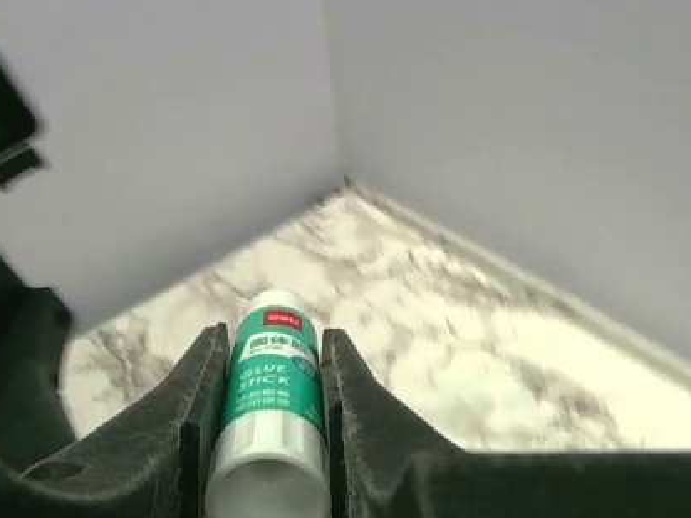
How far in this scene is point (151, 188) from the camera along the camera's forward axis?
0.73 meters

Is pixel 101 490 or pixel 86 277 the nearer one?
pixel 101 490

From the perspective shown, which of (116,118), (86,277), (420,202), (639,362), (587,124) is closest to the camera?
(587,124)

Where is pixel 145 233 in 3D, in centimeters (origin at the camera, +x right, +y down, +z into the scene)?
(-23.2, -2.9, 74.9)

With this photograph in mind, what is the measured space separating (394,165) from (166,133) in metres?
0.28

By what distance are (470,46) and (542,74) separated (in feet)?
0.27

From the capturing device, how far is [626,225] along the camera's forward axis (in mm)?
591

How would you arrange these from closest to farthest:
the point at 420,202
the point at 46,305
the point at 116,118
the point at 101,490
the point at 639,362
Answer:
the point at 101,490 < the point at 46,305 < the point at 639,362 < the point at 116,118 < the point at 420,202

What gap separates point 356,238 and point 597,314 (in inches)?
11.01

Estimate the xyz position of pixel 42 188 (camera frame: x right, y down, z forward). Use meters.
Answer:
(-0.305, -0.071, 0.645)

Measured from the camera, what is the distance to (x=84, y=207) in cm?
68.4

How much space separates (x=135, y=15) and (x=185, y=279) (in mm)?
322

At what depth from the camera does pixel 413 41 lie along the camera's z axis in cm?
68.7

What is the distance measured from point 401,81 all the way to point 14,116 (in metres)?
0.54

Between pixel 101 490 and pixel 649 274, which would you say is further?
pixel 649 274

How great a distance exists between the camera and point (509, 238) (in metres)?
0.72

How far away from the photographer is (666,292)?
59.0 cm

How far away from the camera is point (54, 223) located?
67.0 centimetres

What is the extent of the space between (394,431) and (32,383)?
165 millimetres

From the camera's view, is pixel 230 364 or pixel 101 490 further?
pixel 230 364

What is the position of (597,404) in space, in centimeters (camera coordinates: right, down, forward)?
(21.8, 12.6, 57.9)

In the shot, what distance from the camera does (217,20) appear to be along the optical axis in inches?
27.22

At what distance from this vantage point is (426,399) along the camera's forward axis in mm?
598
